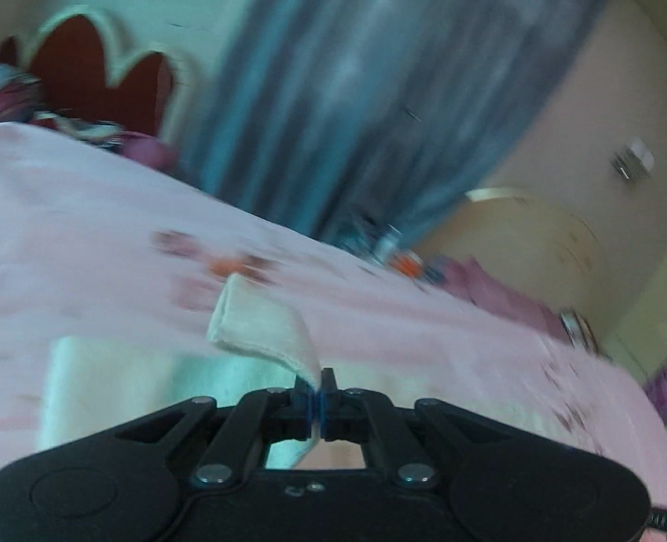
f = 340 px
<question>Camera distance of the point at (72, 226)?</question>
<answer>27.6 cm</answer>
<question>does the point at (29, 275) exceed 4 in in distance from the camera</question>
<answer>Yes</answer>
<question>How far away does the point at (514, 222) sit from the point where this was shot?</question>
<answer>159.6 cm</answer>
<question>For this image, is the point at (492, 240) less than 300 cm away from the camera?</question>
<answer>Yes</answer>
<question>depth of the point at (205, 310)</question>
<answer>29.3 cm</answer>
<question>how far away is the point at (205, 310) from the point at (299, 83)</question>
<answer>123.6 cm</answer>
